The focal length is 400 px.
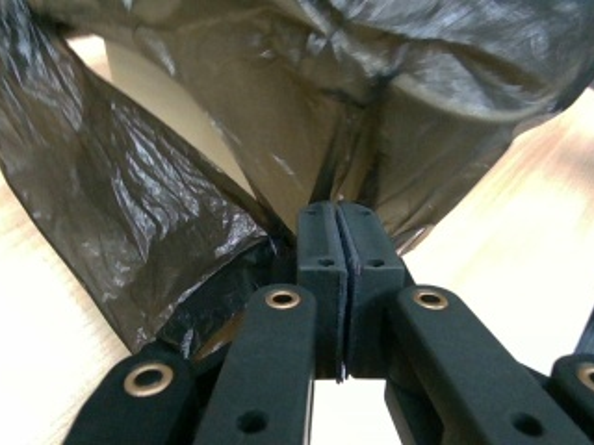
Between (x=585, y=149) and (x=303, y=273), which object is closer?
(x=303, y=273)

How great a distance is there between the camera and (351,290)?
8.1cm

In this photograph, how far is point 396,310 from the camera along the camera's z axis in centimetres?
7.3

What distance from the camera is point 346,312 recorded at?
0.269ft

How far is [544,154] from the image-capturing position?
0.327 meters

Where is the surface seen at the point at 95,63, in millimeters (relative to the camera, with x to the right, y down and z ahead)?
(-131, -103, 260)

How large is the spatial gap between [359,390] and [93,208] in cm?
14.4

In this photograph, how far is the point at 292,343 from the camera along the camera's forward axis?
2.44 inches

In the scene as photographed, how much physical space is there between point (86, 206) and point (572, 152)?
367 mm

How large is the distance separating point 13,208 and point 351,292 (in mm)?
188

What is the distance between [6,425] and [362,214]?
154mm

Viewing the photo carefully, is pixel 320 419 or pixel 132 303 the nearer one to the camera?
pixel 132 303

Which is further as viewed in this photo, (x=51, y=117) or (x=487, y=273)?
(x=487, y=273)

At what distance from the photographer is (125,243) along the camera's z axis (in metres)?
0.165

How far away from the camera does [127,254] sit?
0.163 metres

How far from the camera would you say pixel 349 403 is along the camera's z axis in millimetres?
183

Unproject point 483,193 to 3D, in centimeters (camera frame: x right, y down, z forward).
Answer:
(13.1, -2.0, 28.3)

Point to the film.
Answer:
(125, 212)
